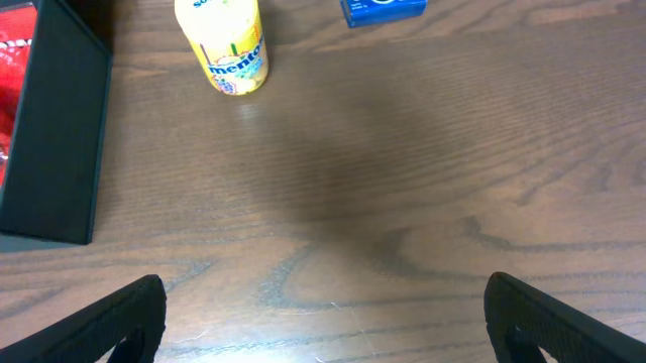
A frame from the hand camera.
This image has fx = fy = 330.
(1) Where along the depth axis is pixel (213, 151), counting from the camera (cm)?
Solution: 28.3 centimetres
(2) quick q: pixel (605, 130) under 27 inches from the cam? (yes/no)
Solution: yes
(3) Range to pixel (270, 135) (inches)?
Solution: 11.4 inches
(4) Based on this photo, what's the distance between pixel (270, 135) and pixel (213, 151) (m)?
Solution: 0.051 metres
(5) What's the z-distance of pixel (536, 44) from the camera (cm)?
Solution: 32.3 centimetres
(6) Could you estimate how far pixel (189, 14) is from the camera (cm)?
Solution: 21.3 centimetres
